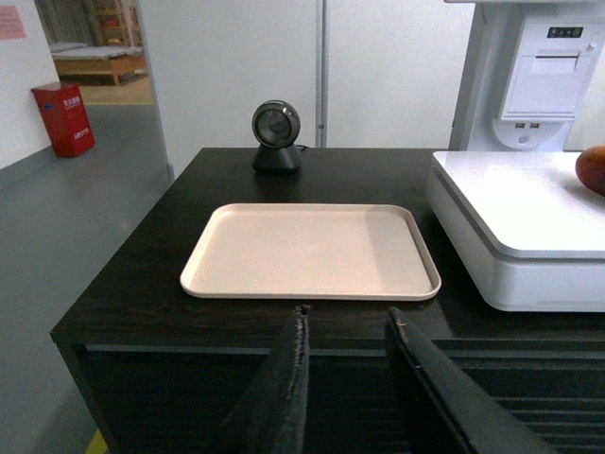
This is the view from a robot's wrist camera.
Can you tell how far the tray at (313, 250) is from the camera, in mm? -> 514
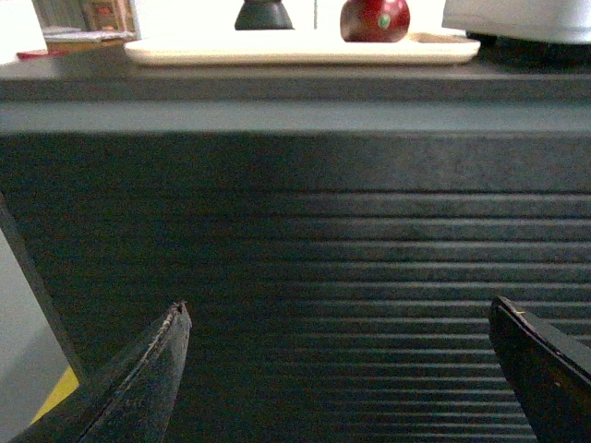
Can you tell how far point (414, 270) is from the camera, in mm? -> 327
